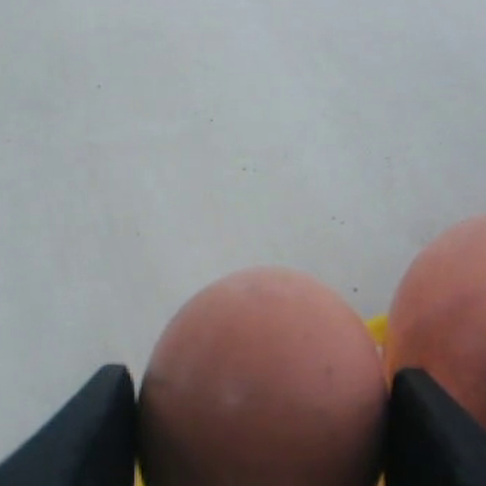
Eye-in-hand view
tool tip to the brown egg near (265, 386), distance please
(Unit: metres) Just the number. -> 0.022
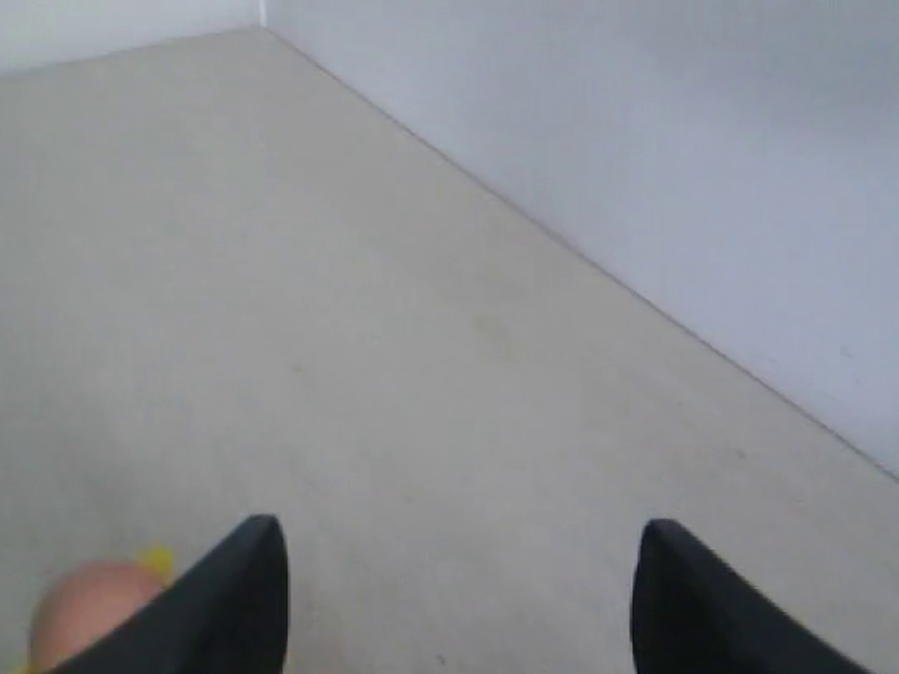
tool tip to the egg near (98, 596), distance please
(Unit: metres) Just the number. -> 0.159
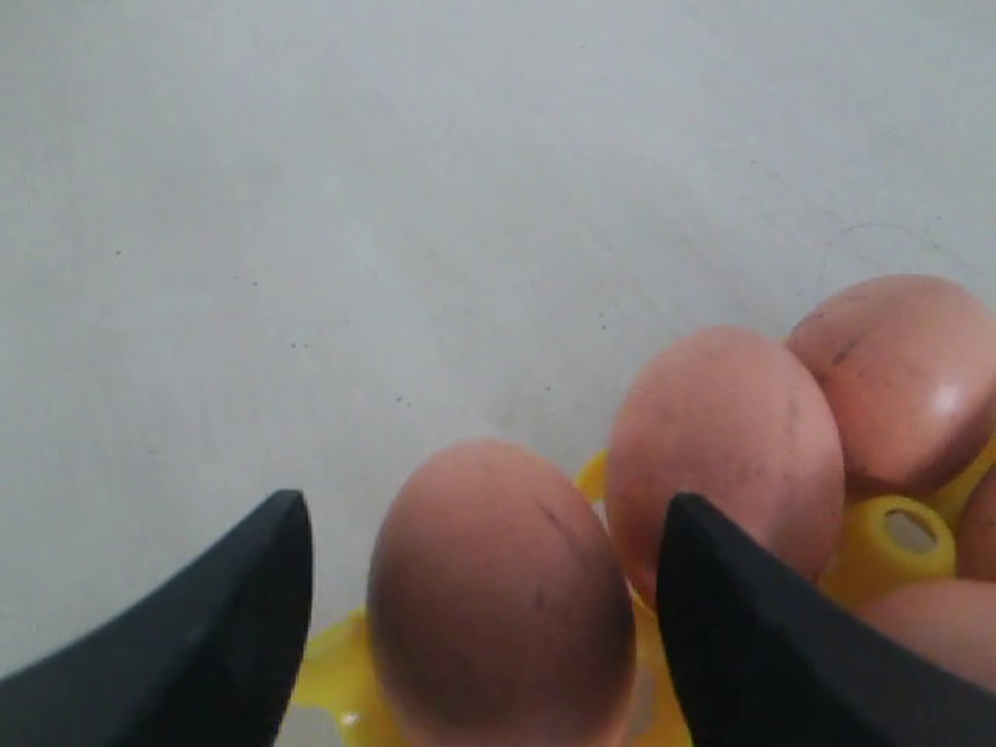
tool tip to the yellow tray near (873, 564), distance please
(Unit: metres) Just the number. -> 0.070
